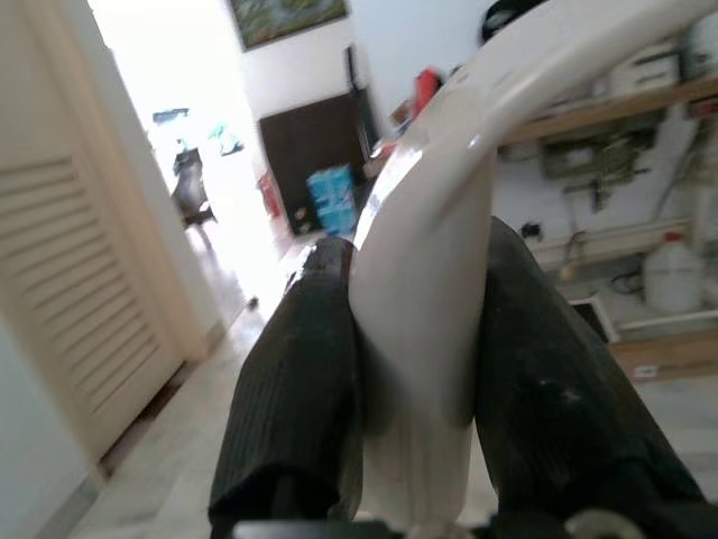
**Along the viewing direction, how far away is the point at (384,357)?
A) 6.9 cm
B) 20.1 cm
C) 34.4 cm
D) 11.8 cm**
A

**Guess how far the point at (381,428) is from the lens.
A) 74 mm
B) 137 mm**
A

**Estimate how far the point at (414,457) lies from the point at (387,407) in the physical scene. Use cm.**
1.1 cm

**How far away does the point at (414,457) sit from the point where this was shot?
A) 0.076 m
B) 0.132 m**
A

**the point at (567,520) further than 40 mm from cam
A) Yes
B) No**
A

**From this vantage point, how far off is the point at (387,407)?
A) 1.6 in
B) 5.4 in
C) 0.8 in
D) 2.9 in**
D

